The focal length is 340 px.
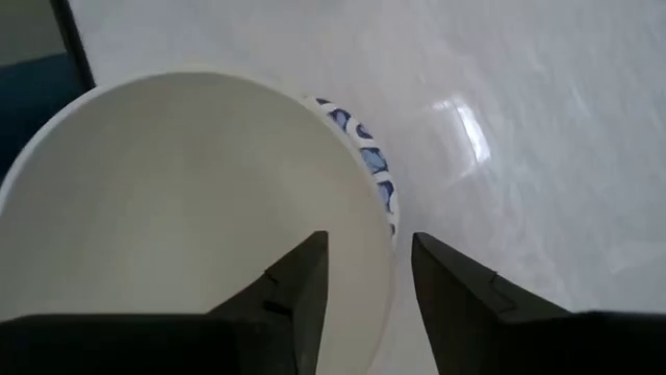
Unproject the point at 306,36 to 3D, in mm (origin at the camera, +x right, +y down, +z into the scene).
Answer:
(-28, -148, 332)

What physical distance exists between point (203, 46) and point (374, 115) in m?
0.195

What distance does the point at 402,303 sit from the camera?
11.02 inches

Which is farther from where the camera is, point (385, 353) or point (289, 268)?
point (385, 353)

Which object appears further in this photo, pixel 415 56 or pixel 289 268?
pixel 415 56

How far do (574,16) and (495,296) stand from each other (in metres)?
0.334

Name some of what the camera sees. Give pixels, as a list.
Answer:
- cream bowl (187, 208)

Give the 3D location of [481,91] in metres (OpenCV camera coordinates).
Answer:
(0.128, -0.085, 0.295)

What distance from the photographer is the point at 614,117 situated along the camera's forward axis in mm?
274

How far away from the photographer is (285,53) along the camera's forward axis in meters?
0.334

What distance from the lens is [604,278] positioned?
10.12 inches

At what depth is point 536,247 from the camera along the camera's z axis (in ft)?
0.881

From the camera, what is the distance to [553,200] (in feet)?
0.892

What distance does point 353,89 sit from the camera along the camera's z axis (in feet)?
1.035

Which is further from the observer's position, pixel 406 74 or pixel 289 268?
pixel 406 74

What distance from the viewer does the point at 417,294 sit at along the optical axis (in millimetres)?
95

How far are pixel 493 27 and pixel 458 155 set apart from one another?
0.122 metres
